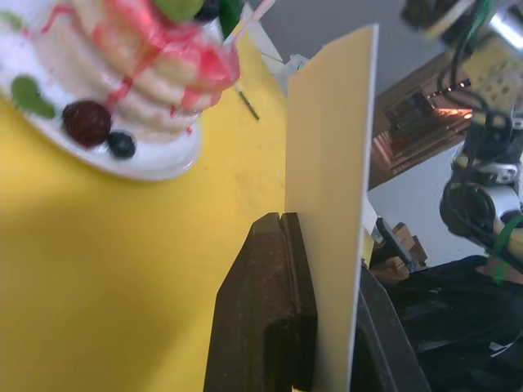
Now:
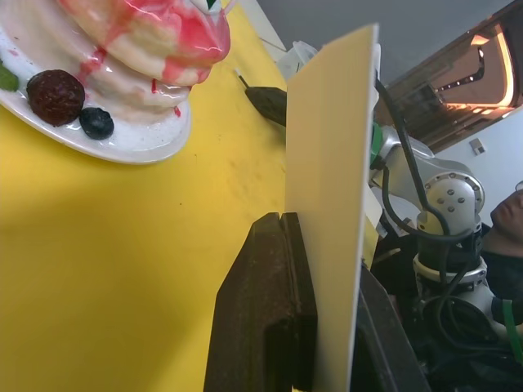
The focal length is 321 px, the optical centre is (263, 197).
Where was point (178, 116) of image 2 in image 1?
[190, 134]
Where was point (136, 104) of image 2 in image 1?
[155, 127]
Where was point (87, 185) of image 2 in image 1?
[112, 202]
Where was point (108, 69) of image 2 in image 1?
[132, 98]
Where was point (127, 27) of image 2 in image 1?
[153, 62]
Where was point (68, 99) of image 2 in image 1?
[98, 126]
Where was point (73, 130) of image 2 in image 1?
[101, 152]
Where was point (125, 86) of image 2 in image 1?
[147, 112]
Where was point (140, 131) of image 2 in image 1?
[158, 150]
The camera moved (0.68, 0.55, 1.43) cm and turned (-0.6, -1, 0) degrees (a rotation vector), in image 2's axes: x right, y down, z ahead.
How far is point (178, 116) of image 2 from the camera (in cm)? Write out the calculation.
Match in image 1: (190, 134)
Lens distortion: small
Corrected for the turn = (190, 134) rotated by (0.6, 1, 0) degrees = (196, 131)
Shift in x = 196 - 178 = 18 px
Pixels from centre = 196 - 263 = -67 px
Depth = (focal length * move right - pixels from centre * move ahead) / shift = (321 * 0.68 - (-67) * 1.43) / 18 = (218.28 - (-95.81)) / 18 = 314.09 / 18 = 17.4 cm
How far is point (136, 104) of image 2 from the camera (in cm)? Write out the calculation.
Match in image 1: (155, 127)
Lens distortion: small
Corrected for the turn = (155, 127) rotated by (0.6, 1, 0) degrees = (161, 124)
Shift in x = 161 - 136 = 25 px
Pixels from centre = 161 - 263 = -102 px
Depth = (focal length * move right - pixels from centre * move ahead) / shift = (321 * 0.68 - (-102) * 1.43) / 25 = (218.28 - (-145.86)) / 25 = 364.14 / 25 = 14.6 cm
